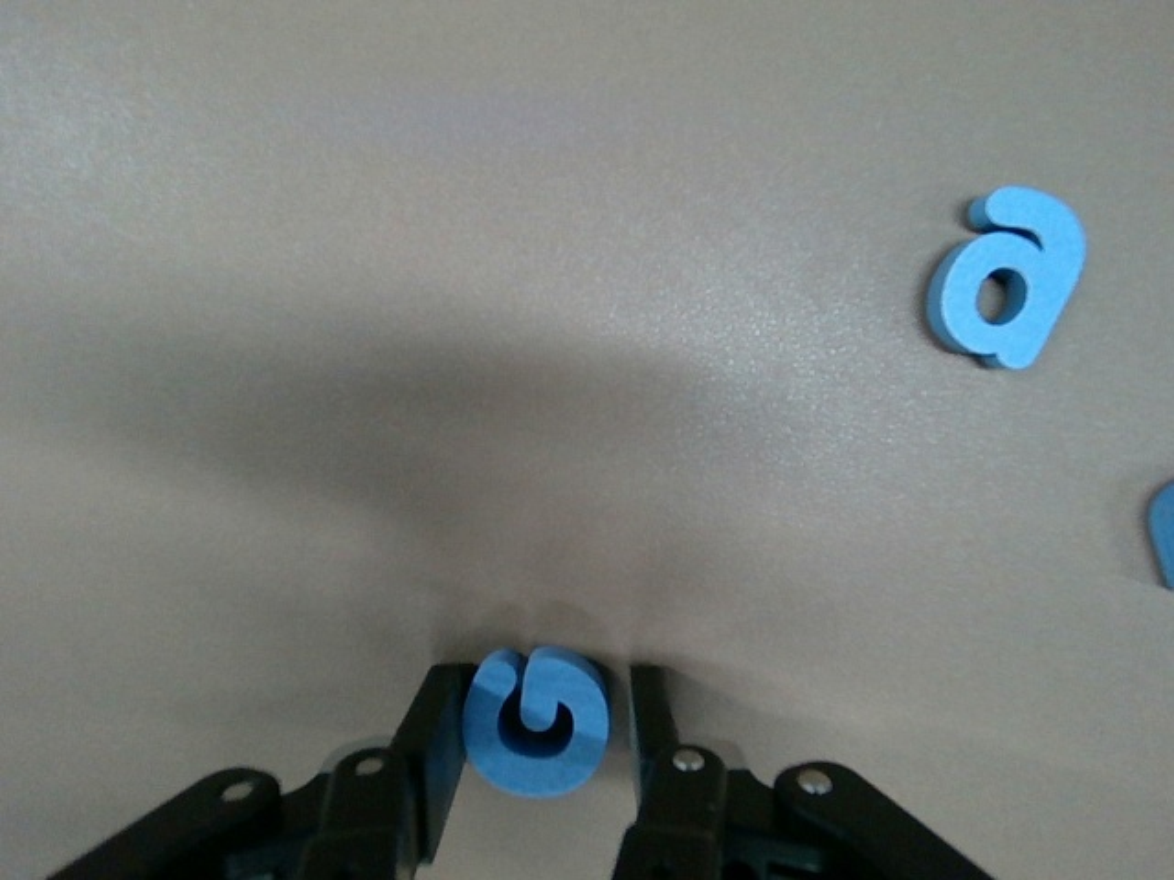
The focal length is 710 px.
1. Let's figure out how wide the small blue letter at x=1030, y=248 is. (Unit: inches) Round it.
1 inch
